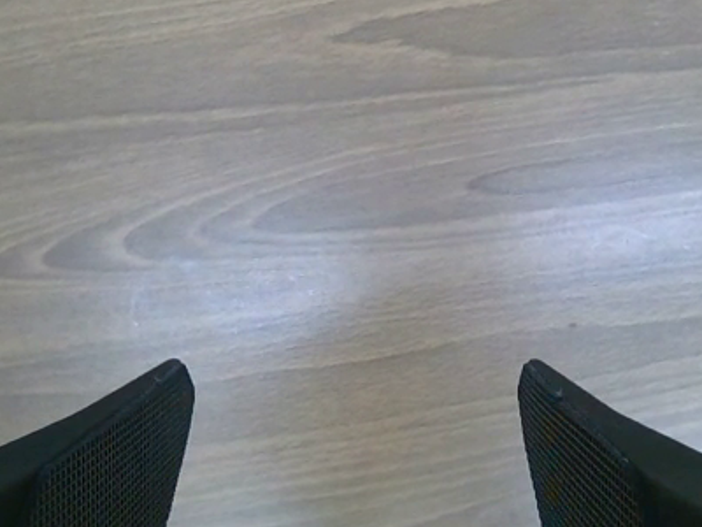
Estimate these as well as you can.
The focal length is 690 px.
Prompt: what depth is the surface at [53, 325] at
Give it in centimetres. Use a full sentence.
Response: The depth of the surface at [53, 325] is 30.2 centimeters.

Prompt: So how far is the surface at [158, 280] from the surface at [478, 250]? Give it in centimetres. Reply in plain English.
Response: Straight-line distance, the surface at [158, 280] to the surface at [478, 250]: 14.0 centimeters.

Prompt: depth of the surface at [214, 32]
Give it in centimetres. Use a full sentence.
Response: From the viewpoint of this photo, the surface at [214, 32] is 30.7 centimeters away.

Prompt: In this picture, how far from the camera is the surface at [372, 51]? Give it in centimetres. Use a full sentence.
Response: The surface at [372, 51] is at a depth of 30.6 centimeters.

